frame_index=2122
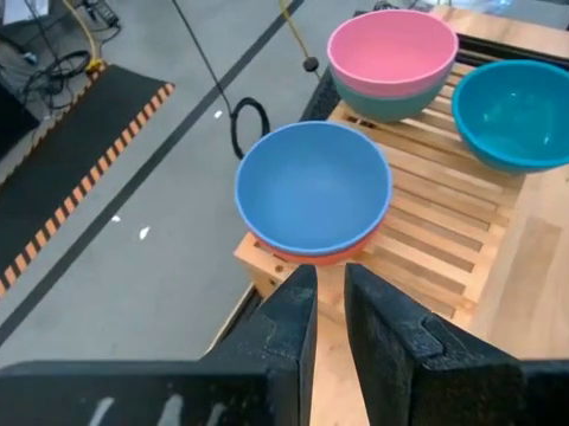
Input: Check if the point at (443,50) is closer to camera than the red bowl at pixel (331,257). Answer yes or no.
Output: no
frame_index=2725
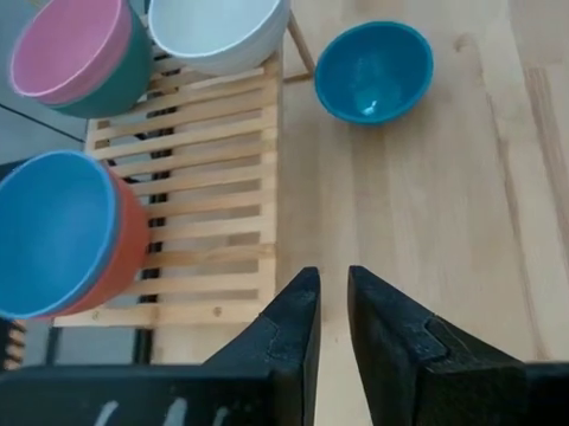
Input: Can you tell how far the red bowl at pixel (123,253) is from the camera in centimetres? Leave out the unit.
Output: 33.6
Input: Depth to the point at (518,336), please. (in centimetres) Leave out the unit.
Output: 40.2
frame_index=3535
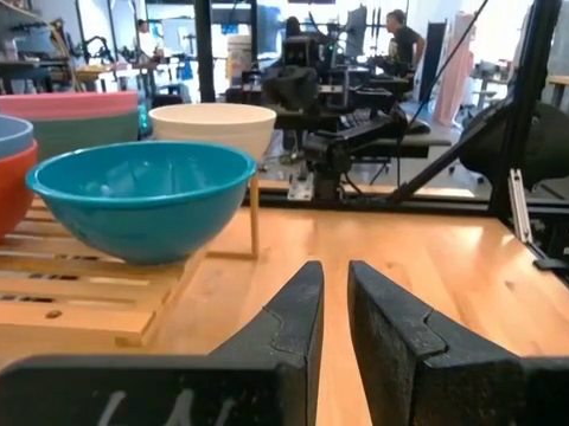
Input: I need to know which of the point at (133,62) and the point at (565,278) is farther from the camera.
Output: point at (133,62)
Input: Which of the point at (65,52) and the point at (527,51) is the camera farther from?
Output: point at (65,52)
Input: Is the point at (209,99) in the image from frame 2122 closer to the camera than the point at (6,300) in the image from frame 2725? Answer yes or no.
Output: no
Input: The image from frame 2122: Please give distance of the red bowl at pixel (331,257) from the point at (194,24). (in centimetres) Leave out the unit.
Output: 259.2
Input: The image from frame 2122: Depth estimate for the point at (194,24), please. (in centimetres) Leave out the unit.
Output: 252.3
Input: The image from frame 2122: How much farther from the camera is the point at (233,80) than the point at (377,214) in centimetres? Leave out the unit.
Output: 182.9
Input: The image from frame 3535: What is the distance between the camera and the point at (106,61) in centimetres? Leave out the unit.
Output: 474.4
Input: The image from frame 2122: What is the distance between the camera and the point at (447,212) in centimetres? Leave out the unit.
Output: 42.4
